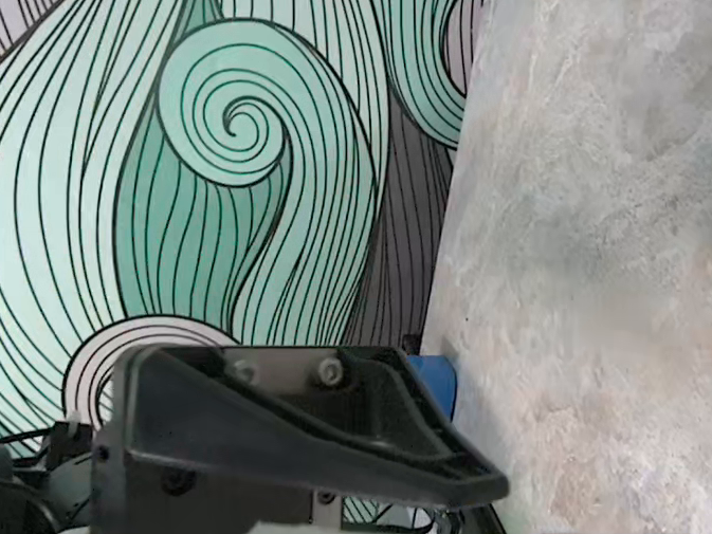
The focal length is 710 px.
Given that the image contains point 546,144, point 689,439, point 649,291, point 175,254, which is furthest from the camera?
point 175,254

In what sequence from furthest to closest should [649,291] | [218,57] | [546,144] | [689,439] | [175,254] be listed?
[175,254]
[218,57]
[546,144]
[649,291]
[689,439]

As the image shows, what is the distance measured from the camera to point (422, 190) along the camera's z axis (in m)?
0.72

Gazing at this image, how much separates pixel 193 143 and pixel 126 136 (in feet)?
0.17

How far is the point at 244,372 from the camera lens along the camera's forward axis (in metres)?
0.17

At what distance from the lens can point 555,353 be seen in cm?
43.4

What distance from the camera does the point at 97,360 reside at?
0.73 meters

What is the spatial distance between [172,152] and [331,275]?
173 mm

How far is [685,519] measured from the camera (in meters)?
0.30

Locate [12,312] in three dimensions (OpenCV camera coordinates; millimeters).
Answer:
(-283, 40, 707)

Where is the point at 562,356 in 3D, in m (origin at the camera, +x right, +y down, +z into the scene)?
(0.130, 0.052, 0.426)

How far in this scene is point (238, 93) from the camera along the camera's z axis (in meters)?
0.68

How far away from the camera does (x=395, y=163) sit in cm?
70.7

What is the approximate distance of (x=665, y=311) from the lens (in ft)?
1.08

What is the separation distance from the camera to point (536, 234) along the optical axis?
0.47 m

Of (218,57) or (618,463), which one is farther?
(218,57)

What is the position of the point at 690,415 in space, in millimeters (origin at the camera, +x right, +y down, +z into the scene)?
(155, 64, 303)

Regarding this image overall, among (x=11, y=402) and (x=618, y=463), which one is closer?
(x=618, y=463)

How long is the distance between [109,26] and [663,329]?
50.7cm

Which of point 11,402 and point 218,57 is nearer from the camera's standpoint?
point 218,57

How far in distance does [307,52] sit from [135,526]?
550 millimetres

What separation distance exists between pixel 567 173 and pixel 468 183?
0.555 ft

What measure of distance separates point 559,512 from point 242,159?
42.2 cm
